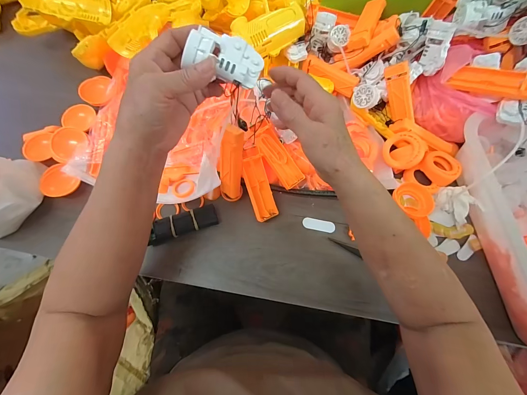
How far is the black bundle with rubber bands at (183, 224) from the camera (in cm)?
37.8
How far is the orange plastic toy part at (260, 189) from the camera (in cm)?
37.6
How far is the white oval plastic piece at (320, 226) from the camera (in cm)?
40.1
